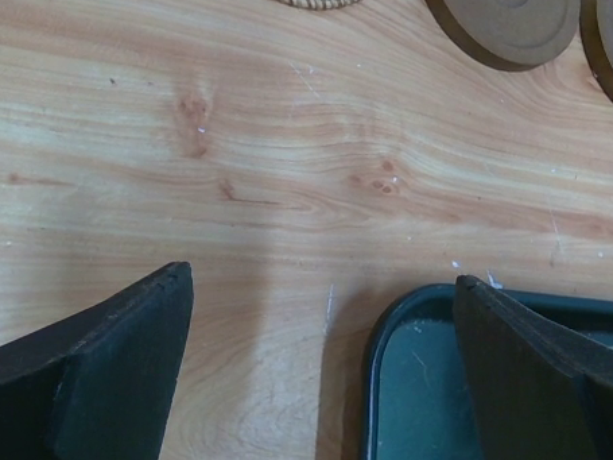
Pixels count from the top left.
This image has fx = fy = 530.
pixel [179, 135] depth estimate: 21.1 cm
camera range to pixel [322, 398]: 22.1 cm
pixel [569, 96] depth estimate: 30.1 cm
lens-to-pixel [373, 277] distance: 23.7 cm
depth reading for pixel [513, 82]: 28.5 cm
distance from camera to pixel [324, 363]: 22.3 cm
